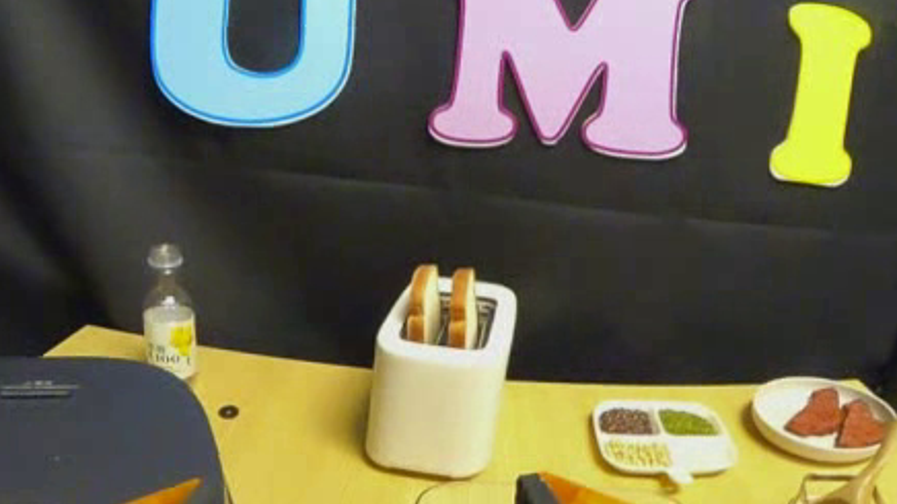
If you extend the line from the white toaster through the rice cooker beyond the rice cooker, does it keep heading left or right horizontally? Left
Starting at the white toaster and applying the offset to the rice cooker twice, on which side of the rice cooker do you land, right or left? Left
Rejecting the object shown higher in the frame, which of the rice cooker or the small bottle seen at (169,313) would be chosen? The rice cooker
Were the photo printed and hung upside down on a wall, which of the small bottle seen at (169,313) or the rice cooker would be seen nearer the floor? The small bottle
